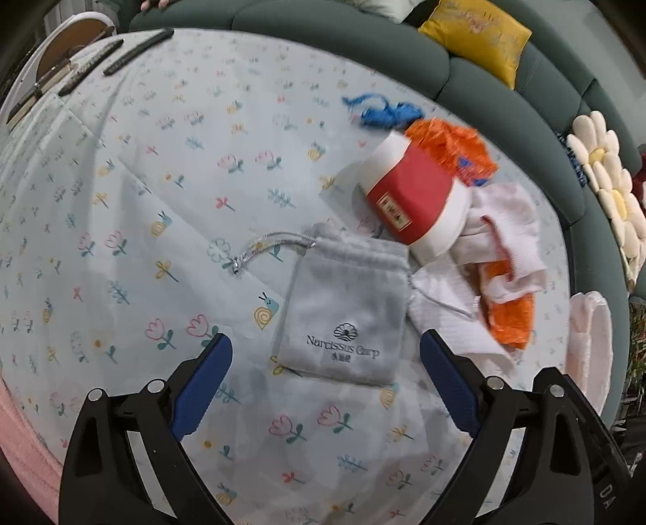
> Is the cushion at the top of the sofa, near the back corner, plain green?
No, it's yellow.
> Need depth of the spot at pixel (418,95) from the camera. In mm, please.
279 mm
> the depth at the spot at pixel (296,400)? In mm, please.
133 mm
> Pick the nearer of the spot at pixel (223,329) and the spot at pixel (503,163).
the spot at pixel (223,329)
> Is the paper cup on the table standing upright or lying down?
The paper cup is lying on its side.
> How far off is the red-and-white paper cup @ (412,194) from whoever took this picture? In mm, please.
160 mm
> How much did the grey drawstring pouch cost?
Can't tell from the photo.
